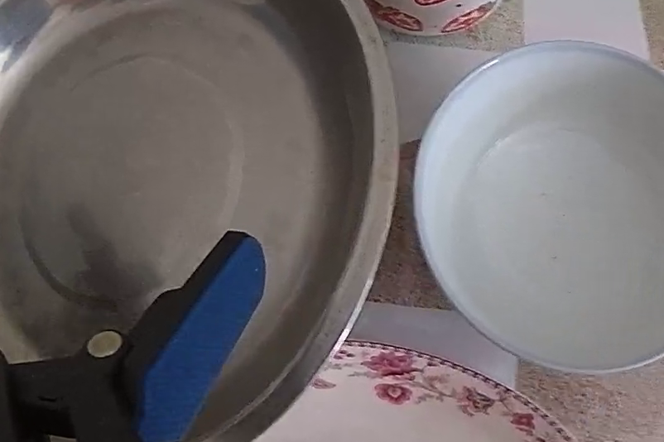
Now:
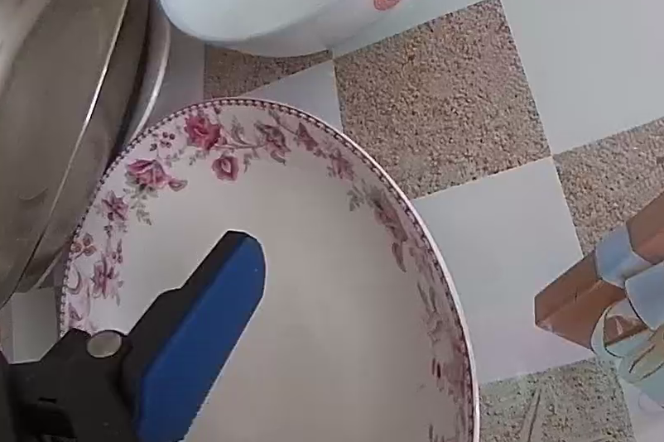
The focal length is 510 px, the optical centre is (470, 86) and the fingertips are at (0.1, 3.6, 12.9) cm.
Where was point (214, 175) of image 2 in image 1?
[374, 392]
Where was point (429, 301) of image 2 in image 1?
out of view
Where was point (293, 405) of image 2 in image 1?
out of view
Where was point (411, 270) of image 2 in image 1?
out of view
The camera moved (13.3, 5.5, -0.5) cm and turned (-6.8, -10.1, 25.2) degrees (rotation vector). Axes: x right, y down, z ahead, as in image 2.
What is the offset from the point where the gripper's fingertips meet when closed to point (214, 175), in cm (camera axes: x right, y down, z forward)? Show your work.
Match in image 1: (374, 392)
Lens distortion: too large to triangulate
Depth by eye ≈ 16.9 cm
Right of the camera ≈ -9.4 cm
Down from the camera ≈ 3.3 cm
Offset = (right, down, depth) − fingertips = (-9.4, 3.3, 16.9) − (0.1, 3.6, 12.9) = (-9.5, -0.3, 4.0) cm
If I closed now, would that point be between the fingertips? no
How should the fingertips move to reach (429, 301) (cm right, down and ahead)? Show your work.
Match in image 1: out of view, so can't triangulate
Depth by eye ≈ 12.8 cm
Right of the camera ≈ -1.1 cm
Down from the camera ≈ 5.8 cm
Offset = (right, down, depth) − fingertips = (-1.1, 5.8, 12.8) − (0.1, 3.6, 12.9) = (-1.2, 2.2, -0.1) cm
If I closed now, would that point be between the fingertips? no
